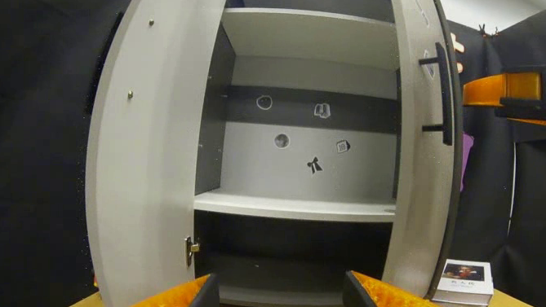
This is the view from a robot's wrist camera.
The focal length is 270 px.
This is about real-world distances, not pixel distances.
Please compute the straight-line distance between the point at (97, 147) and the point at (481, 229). around 1.340 metres
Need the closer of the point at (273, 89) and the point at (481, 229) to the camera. the point at (273, 89)
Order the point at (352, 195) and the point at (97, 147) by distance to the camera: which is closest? the point at (97, 147)
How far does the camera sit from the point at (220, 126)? around 0.619 metres
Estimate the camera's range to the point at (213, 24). around 0.416 metres
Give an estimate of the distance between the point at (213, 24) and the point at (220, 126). around 0.281 metres
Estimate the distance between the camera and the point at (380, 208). around 0.492 metres
